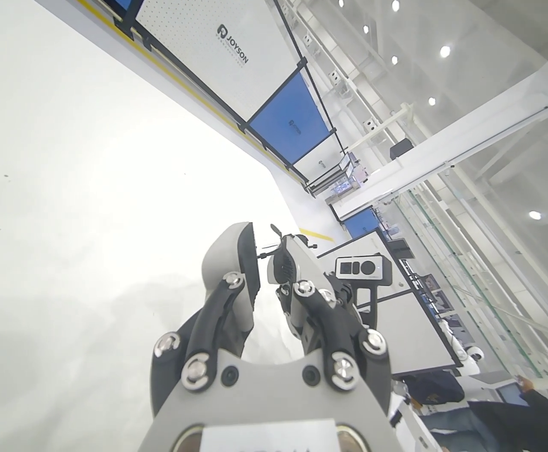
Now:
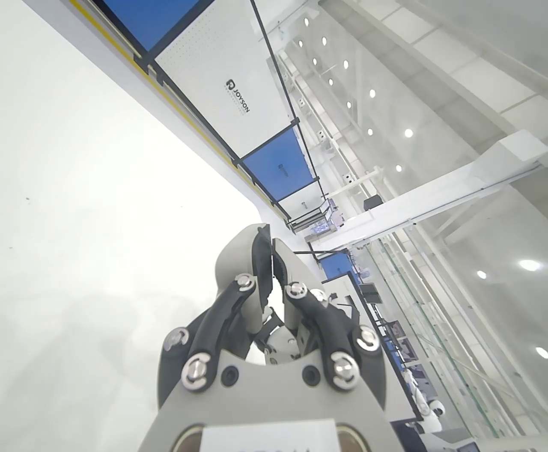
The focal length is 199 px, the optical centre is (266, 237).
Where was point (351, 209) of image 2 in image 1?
[375, 161]
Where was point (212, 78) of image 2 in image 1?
[201, 28]
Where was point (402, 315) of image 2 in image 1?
[436, 268]
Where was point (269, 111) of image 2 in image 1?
[271, 57]
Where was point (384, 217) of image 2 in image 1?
[414, 164]
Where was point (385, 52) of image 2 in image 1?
out of view
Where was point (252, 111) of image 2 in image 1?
[251, 61]
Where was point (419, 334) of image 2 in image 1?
[456, 285]
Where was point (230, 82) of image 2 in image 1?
[221, 28]
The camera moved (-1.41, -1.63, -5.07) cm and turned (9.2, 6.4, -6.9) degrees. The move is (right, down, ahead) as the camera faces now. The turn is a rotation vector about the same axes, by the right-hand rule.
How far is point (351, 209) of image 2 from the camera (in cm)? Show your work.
Same point in image 1: (375, 161)
Lens distortion: small
With the camera's turn undone = (375, 161) rotated by (-9.2, -6.4, 6.9) degrees = (350, 210)
Disparity in x = 350 - 351 = -1 px, too small to triangulate
Depth ≈ 438.4 cm
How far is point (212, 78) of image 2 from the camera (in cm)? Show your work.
Same point in image 1: (201, 28)
Lens distortion: too large to triangulate
Depth ≈ 171.2 cm
